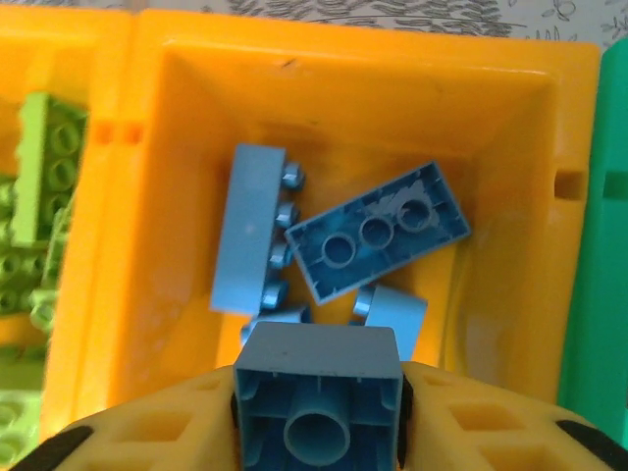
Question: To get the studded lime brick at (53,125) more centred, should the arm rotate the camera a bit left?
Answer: Yes.

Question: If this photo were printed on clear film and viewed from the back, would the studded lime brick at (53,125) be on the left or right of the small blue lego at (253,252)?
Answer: Right.

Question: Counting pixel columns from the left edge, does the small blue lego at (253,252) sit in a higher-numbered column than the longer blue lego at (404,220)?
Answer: No.

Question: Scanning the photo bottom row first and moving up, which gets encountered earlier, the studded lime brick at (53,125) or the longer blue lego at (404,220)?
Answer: The longer blue lego.

